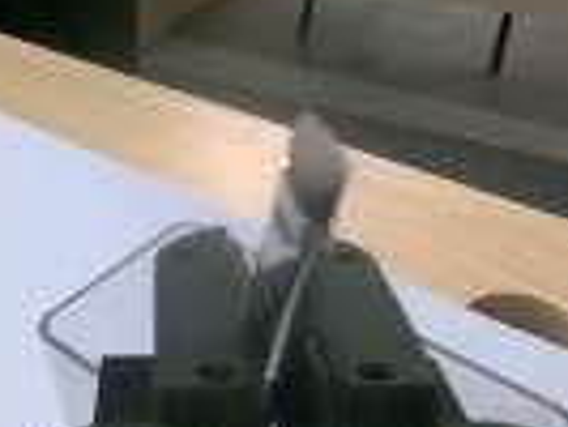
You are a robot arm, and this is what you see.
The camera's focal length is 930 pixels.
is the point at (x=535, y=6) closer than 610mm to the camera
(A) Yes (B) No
B
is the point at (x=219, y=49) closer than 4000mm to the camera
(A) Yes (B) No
A
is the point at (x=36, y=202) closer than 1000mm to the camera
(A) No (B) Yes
B
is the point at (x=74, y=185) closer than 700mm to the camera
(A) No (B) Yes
B
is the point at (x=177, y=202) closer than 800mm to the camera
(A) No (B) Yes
B
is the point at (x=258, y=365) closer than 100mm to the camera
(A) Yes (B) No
A
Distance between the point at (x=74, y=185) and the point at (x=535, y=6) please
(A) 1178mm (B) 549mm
A
